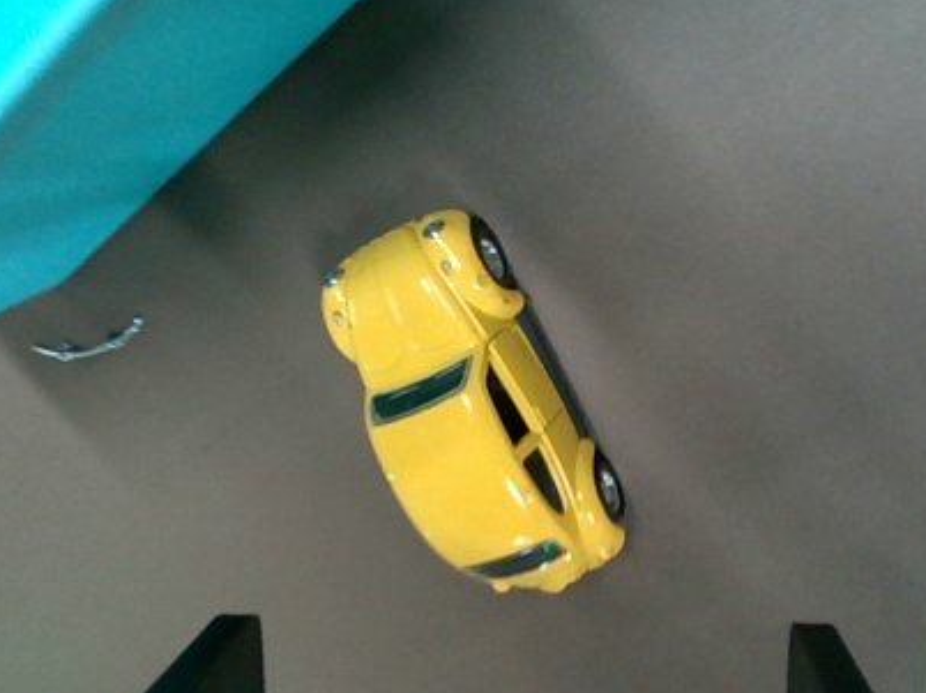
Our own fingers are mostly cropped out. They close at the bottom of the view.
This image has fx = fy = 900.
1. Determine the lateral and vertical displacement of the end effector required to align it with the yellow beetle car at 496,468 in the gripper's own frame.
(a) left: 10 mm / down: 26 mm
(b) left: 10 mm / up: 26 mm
(b)
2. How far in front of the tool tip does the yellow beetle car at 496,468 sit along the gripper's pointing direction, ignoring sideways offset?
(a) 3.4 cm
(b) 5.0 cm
(b)
